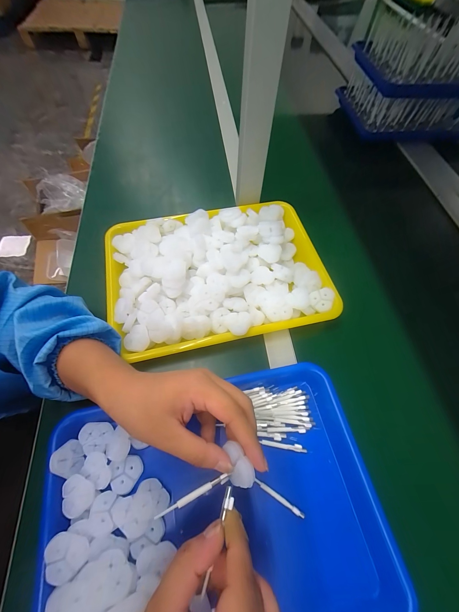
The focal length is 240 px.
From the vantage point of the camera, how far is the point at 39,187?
0.752 meters

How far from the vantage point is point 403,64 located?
0.561 metres

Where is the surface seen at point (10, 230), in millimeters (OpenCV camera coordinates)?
(-1108, -374, 1216)

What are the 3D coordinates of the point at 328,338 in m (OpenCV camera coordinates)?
(0.534, 0.180, 1.259)

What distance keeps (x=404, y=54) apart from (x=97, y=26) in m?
1.995

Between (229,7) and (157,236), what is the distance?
1458mm

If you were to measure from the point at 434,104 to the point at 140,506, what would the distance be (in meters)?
0.964

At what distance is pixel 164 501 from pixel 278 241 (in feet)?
1.222

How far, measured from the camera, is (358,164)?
0.695 metres

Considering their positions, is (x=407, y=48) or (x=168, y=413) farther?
(x=407, y=48)

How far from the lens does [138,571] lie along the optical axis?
0.658 feet

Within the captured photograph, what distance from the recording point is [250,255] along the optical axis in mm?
398

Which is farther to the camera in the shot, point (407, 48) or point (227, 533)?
point (407, 48)

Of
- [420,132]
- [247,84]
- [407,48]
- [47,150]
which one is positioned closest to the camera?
[247,84]

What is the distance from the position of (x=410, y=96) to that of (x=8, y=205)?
173.0 centimetres

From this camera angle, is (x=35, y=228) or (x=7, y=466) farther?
(x=35, y=228)

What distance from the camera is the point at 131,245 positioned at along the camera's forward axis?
0.389 meters

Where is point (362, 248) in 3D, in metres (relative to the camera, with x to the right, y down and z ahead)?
(0.521, -0.217, 0.942)

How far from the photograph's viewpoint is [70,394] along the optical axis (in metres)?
0.261

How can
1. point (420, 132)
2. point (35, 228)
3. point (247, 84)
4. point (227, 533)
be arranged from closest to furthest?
point (227, 533) < point (247, 84) < point (420, 132) < point (35, 228)

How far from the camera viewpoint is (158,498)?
0.233 metres

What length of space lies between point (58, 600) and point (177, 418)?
179mm

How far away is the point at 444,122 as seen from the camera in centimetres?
62.8
